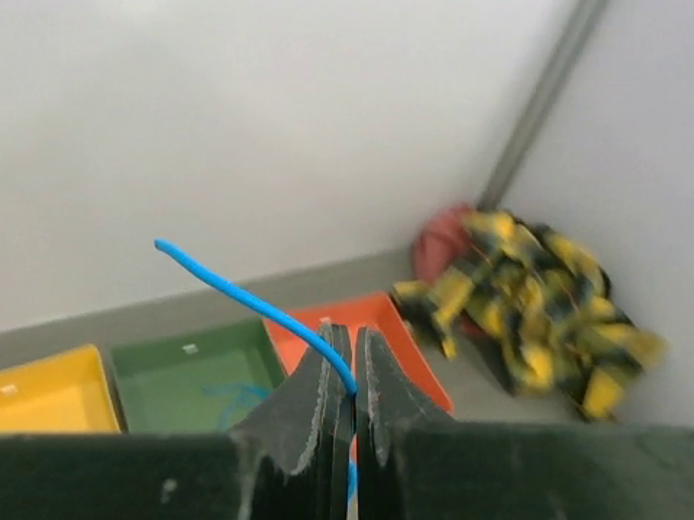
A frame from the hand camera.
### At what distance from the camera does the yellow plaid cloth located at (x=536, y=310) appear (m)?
Approximately 0.735 m.

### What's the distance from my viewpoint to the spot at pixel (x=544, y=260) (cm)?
Approximately 78.4 cm.

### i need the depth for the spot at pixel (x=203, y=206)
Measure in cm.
Approximately 70.8 cm.

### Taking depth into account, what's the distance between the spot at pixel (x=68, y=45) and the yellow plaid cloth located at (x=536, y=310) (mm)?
Approximately 600 mm.

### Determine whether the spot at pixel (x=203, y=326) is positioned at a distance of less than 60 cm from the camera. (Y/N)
N.

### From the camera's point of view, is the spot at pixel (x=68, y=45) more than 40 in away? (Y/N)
N.

